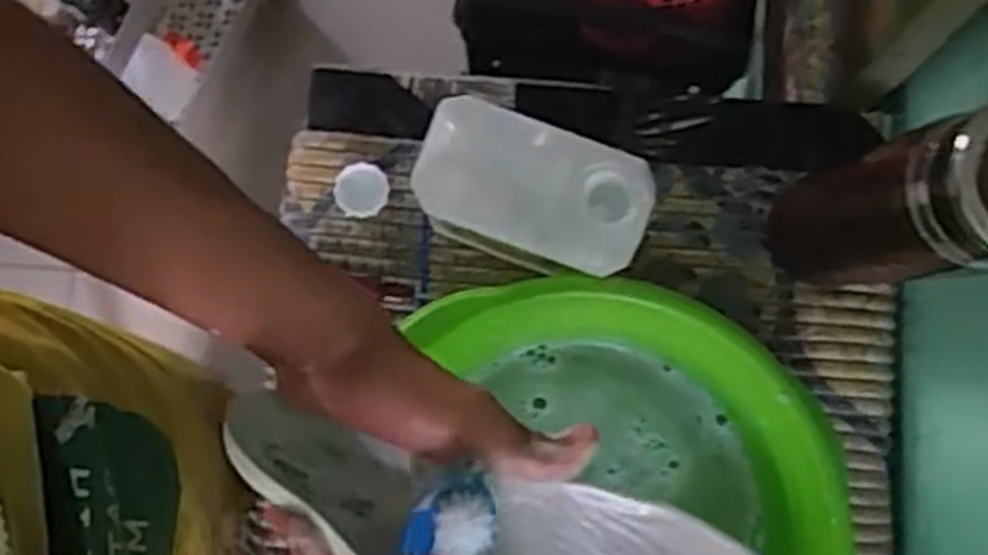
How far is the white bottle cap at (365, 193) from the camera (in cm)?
68.0
